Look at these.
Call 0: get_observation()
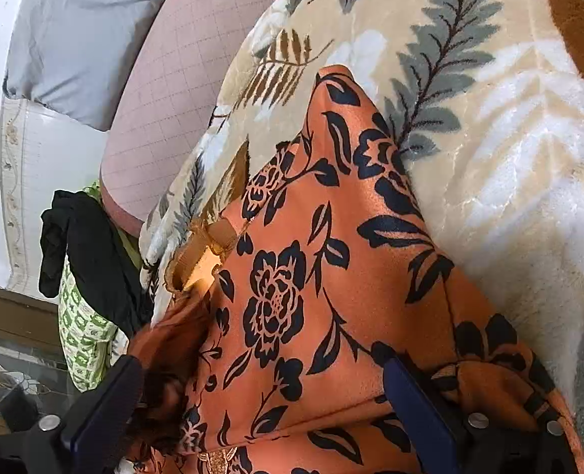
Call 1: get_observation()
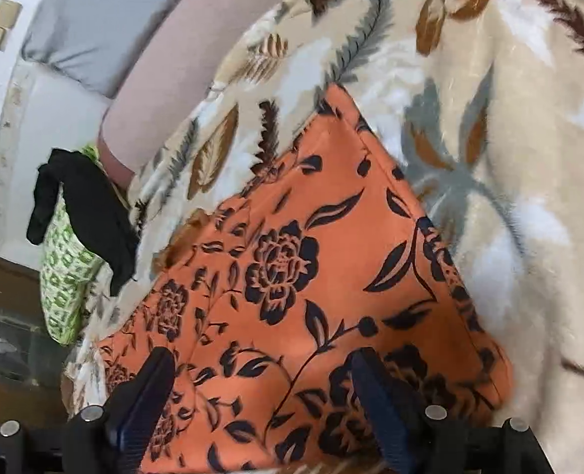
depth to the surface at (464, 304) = 118mm.
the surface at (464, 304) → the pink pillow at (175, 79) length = 633mm.
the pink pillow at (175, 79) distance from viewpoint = 542mm.
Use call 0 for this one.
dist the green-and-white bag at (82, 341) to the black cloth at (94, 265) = 212mm.
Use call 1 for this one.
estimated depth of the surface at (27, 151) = 784mm.
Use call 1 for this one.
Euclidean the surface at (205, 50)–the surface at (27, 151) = 831mm.
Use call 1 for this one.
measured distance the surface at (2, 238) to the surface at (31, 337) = 517mm.
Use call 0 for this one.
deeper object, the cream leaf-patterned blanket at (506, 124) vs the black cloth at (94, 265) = The black cloth.
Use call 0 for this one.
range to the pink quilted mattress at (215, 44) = 364mm.
